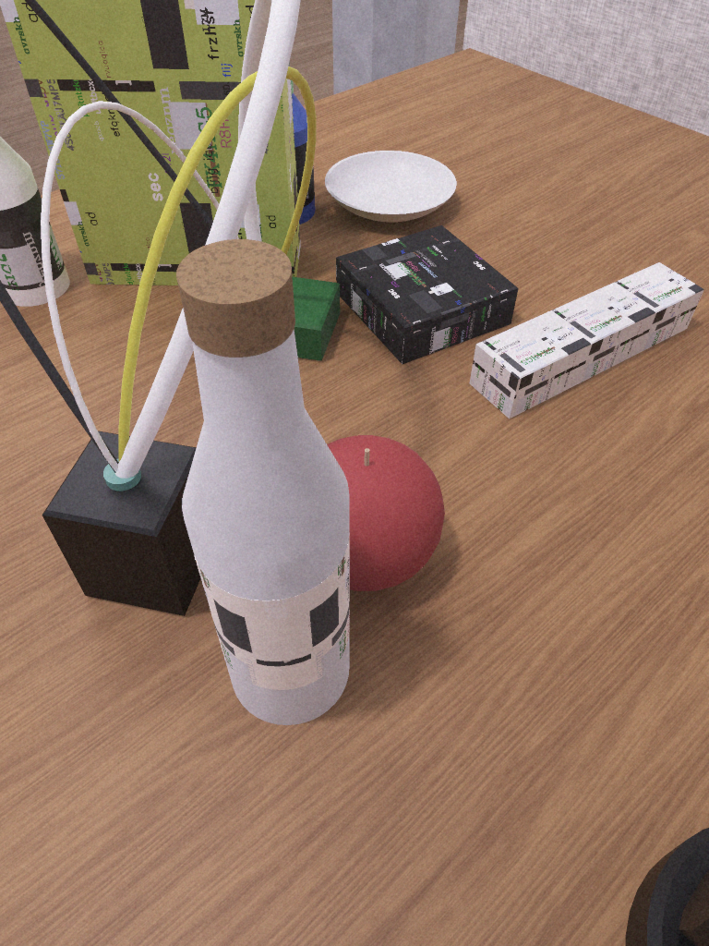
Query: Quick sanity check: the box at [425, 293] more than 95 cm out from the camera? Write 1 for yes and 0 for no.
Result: 0
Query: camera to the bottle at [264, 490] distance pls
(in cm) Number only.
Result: 22.1
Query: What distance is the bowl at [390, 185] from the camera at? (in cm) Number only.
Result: 68.2
